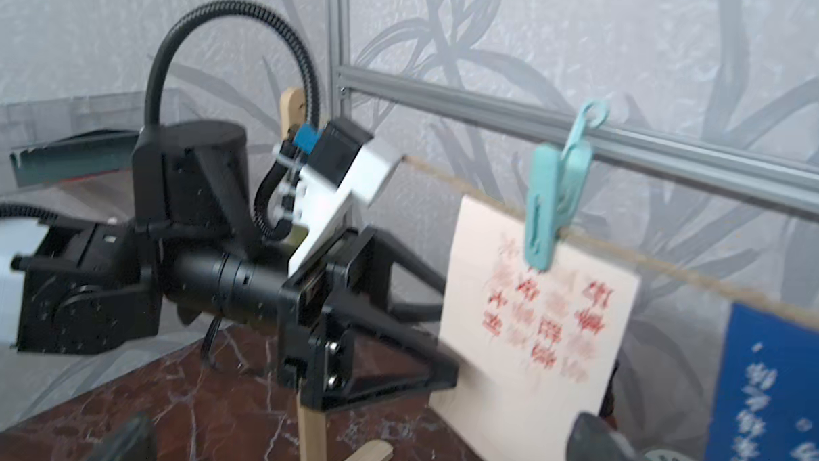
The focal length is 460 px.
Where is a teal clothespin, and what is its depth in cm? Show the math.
Pixel: (560, 168)
Endpoints: (530, 172), (582, 188)
Apparent size = sqrt((582 - 530)**2 + (188 - 172)**2) = 54 px
Physical size ~ 2.6 cm
Distance from the camera = focal length * physical size / apparent size = 460 * 2.6 / 54 = 22.1 cm
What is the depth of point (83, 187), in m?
0.677
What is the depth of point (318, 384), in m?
0.257
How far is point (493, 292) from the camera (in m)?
0.245
